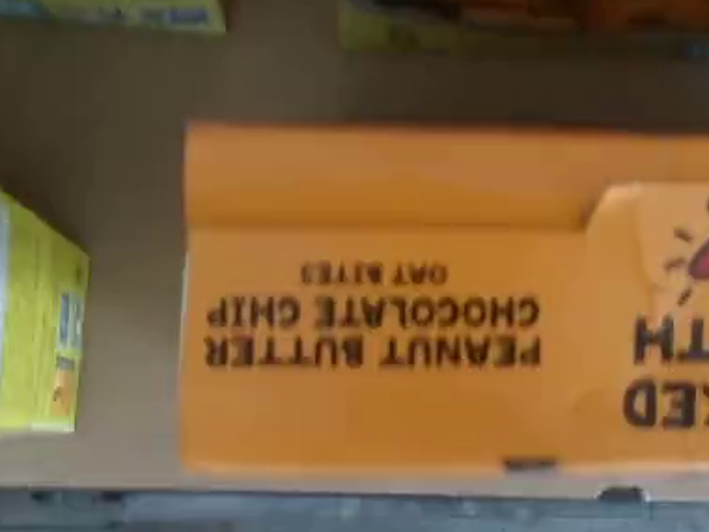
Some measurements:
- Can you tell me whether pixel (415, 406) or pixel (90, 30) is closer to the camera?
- Pixel (415, 406)
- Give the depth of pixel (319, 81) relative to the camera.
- 31.1 centimeters
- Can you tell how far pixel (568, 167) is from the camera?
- 15.9 centimeters
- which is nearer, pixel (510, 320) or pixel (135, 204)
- Pixel (510, 320)
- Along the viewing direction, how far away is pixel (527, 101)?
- 30.8 centimeters
